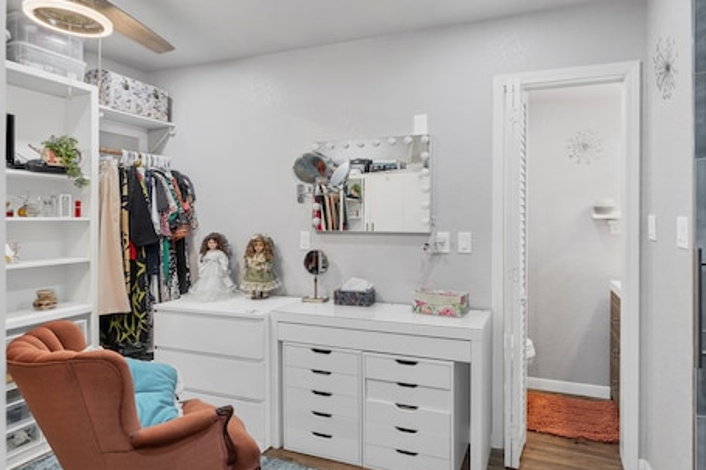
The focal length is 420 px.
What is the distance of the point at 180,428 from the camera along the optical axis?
159 centimetres

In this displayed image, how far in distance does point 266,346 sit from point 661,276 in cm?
212

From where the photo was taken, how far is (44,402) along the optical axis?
5.04ft

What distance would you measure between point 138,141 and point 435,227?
2463mm

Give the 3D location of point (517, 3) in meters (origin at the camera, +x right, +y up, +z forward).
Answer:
(0.92, 1.29, 2.19)

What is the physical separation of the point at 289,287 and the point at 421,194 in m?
1.19

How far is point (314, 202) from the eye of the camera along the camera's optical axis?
2948 mm

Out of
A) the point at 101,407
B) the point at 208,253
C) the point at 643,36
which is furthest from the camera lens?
the point at 208,253

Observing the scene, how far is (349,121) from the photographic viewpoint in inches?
112

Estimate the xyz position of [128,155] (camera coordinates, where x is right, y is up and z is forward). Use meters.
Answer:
(-1.53, 0.56, 3.10)

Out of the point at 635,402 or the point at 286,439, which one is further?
the point at 286,439

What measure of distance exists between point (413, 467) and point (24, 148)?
2.89m

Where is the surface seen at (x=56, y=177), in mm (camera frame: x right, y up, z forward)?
(-1741, 353, 2730)

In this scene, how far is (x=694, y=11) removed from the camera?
4.54ft

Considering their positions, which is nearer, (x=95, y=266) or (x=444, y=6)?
(x=444, y=6)

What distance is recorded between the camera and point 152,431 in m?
1.56

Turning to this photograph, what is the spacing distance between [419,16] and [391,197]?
110cm

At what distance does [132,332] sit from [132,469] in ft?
5.50

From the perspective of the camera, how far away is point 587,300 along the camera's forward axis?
3.20 metres

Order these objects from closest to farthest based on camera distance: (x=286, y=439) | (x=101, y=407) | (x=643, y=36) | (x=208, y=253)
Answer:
1. (x=101, y=407)
2. (x=643, y=36)
3. (x=286, y=439)
4. (x=208, y=253)

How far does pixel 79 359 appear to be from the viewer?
1.46 metres

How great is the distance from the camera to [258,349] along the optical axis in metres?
2.58
